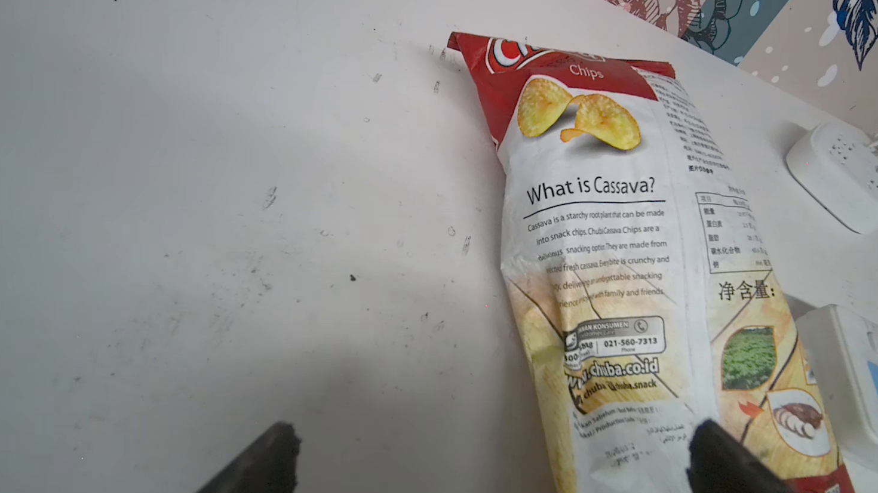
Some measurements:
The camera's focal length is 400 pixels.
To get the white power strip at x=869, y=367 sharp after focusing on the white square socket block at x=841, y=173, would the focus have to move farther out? no
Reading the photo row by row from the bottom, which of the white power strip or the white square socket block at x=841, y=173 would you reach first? the white power strip
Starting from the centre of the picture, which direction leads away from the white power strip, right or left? left
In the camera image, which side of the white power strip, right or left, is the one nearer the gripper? left
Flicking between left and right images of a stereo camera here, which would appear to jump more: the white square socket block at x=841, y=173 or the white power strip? the white power strip
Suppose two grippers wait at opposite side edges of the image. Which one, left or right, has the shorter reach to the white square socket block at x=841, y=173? right
